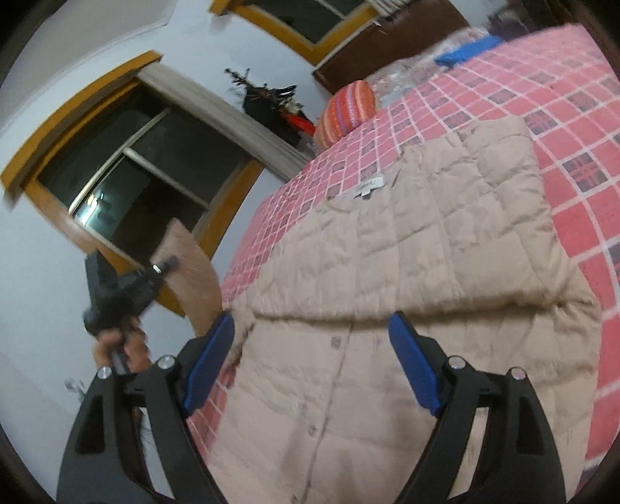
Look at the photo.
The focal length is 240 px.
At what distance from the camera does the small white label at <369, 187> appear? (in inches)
12.9 inches, roughly.
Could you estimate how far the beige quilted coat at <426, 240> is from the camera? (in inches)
Depth: 7.1 inches.
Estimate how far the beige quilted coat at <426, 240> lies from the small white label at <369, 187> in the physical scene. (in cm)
My estimate is 17.3 centimeters.
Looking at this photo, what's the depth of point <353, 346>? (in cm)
Close to 20.3 centimeters.
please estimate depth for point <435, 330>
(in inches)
The camera is 5.8 inches from point <435, 330>.
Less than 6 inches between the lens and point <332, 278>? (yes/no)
No
